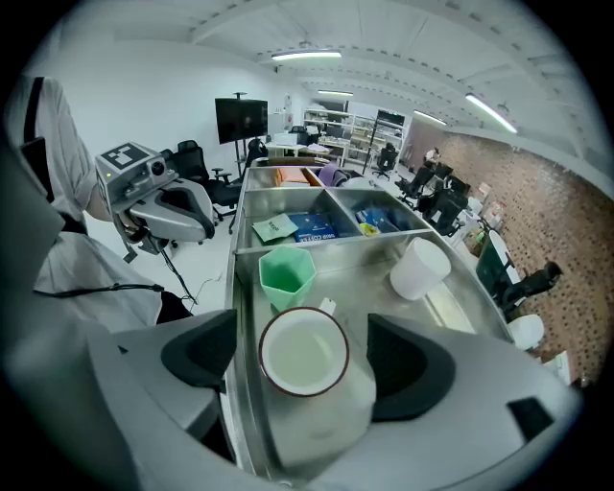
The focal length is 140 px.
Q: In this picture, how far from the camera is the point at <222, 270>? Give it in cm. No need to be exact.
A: 145
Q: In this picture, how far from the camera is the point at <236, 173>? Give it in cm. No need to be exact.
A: 257
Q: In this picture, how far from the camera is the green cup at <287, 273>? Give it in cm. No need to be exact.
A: 22
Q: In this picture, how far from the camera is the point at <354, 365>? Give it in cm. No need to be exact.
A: 16
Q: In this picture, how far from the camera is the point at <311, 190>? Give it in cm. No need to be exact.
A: 38
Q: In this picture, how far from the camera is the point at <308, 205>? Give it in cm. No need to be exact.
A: 42
